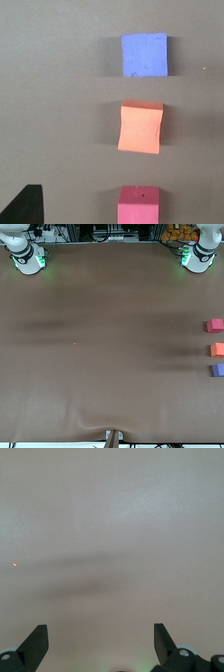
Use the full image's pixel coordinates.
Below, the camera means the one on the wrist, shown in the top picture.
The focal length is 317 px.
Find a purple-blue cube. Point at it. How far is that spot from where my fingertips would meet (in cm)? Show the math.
Where the fingertips would meet: pixel (136, 205), depth ≈ 16.4 cm
Purple-blue cube: pixel (143, 55), depth ≈ 43.0 cm
Ahead = object depth - fingertip depth = 43.0 - 16.4 = 26.6 cm
Right of the fingertips ≈ -0.7 cm
Down from the fingertips ≈ -10.4 cm
Straight-line distance = √(ahead² + right² + down²) = √(26.6² + (-0.7)² + (-10.4)²) = 28.6 cm
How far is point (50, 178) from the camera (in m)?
0.510
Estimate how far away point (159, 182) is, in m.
0.513
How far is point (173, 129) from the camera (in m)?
0.503
